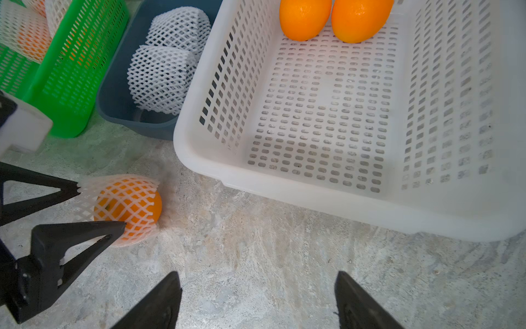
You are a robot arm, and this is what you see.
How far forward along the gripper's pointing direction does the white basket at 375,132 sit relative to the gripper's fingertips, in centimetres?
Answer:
about 17.8 cm
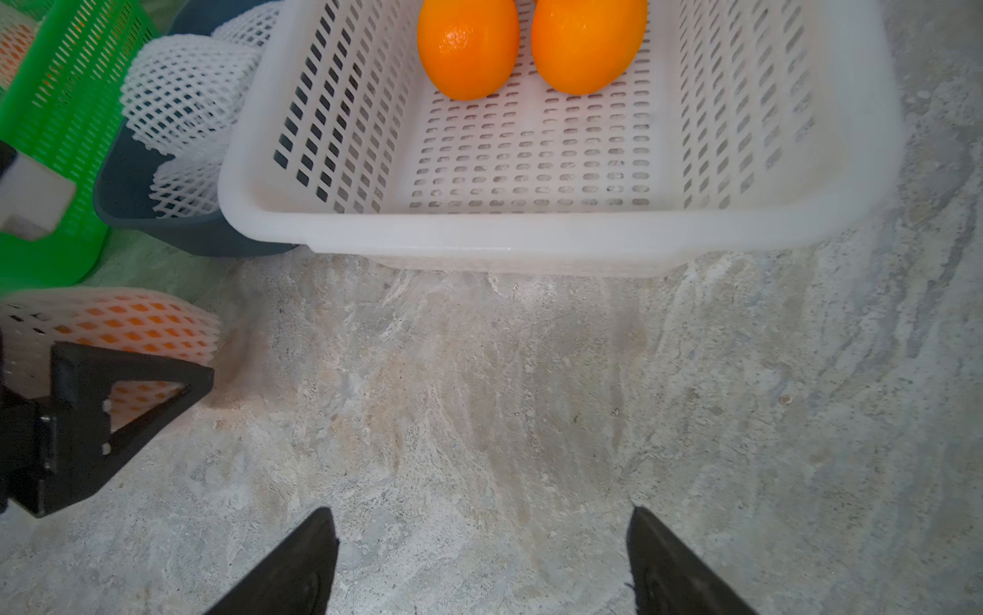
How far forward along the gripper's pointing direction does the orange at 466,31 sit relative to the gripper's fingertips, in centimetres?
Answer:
about 23.0 cm
